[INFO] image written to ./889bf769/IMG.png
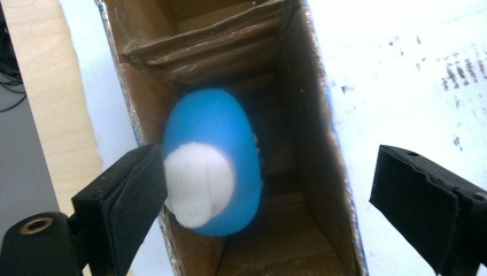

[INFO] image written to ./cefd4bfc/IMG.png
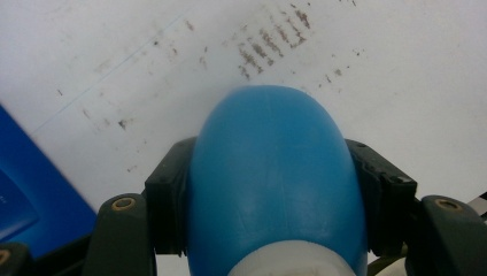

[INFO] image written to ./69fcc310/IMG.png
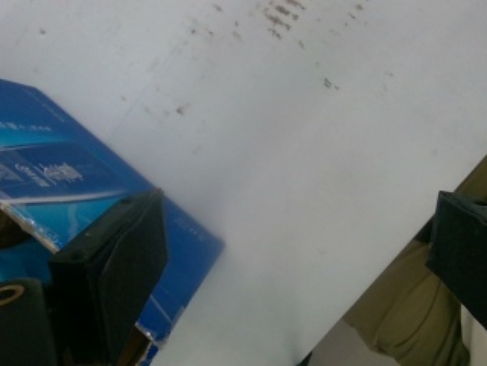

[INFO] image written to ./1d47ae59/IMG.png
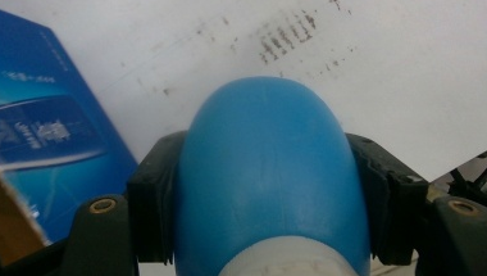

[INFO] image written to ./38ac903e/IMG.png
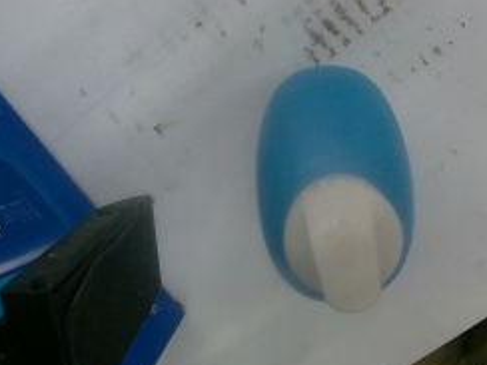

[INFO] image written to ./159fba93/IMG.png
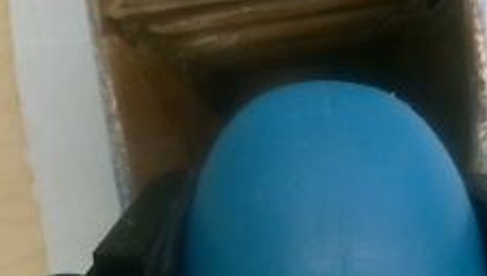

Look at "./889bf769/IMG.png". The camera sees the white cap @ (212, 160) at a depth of 0.112 m.
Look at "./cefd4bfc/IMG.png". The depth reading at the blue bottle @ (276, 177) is 0.072 m.
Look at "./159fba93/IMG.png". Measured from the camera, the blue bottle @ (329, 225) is 0.072 m away.
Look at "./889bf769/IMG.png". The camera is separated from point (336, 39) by 0.291 m.
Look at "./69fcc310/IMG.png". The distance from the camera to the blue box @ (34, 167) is 0.217 m.
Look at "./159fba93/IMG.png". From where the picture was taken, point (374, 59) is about 0.269 m away.
